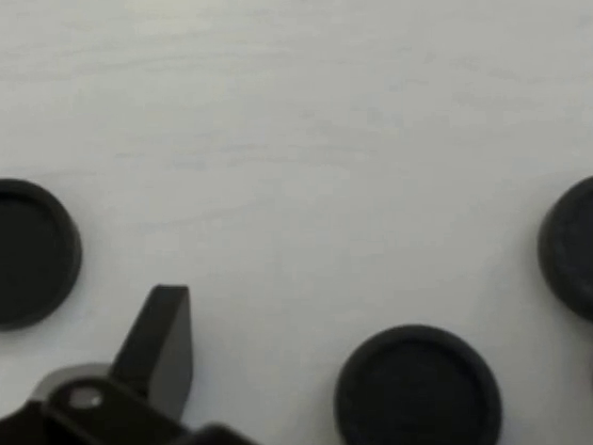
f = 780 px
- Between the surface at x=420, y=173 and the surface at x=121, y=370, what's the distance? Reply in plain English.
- 8.0 cm
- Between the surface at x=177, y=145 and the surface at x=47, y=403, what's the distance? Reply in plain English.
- 7.2 cm
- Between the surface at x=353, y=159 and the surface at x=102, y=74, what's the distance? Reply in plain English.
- 6.1 cm
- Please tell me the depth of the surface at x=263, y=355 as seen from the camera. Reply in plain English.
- I'd say 15.9 cm.
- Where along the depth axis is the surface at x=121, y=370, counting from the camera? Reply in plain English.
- It's 12.3 cm away.
